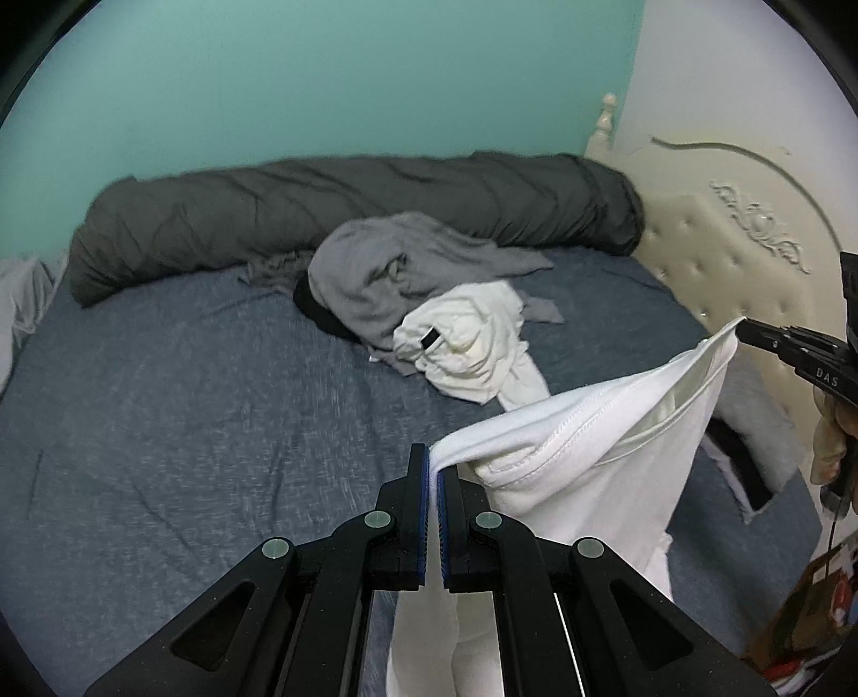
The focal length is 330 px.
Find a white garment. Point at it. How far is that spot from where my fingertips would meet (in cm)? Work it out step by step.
Where the fingertips would meet: at (430, 453), depth ≈ 13.1 cm
White garment: at (478, 361), depth ≈ 51.7 cm
Forward = object depth − fingertip depth = 51.7 − 13.1 = 38.6 cm
Right of the fingertips ≈ 7.3 cm
Down from the fingertips ≈ -4.3 cm
Distance = √(forward² + right² + down²) = √(38.6² + 7.3² + (-4.3)²) = 39.5 cm
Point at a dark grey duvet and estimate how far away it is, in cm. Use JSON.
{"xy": [180, 422], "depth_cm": 39.8}
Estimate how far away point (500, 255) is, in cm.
82.6
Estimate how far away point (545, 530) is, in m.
0.127
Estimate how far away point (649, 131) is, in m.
0.708
